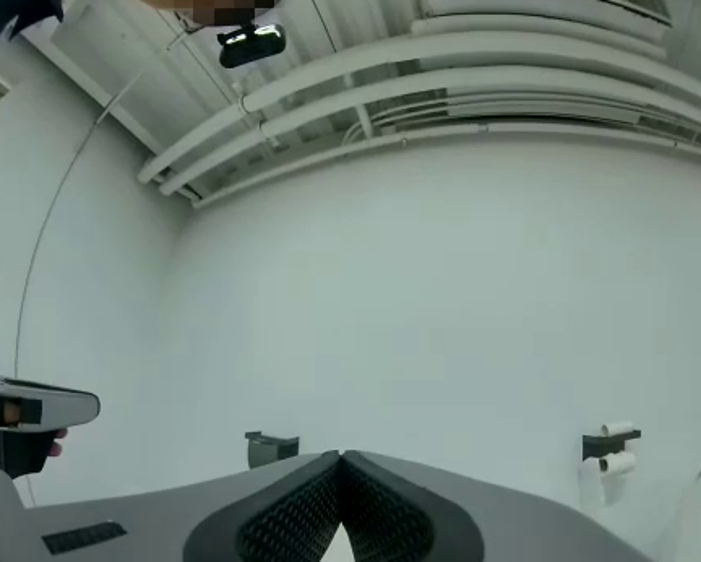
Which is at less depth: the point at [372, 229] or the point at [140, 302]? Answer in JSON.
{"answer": "point at [372, 229]"}
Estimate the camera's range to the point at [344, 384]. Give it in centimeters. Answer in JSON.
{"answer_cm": 80.0}
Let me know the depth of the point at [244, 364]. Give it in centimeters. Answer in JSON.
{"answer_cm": 97.2}
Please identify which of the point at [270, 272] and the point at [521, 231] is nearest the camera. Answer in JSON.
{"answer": "point at [521, 231]"}
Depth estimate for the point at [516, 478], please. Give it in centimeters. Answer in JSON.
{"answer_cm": 49.2}
